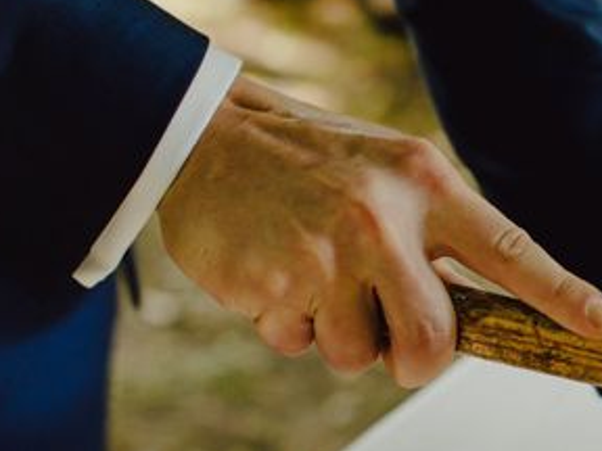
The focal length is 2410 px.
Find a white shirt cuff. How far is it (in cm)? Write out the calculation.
Position in the image: (161, 165)
Edges: (86, 287), (230, 55)
Apparent size = √((230 - 86)² + (287 - 55)²) = 273 px
Physical size ≈ 8.7 cm
Depth = focal length × physical size / apparent size = 2410 × 8.7 / 273 = 76.8 cm
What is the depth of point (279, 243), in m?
0.762
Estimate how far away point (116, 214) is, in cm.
77.2
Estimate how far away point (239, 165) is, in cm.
76.6
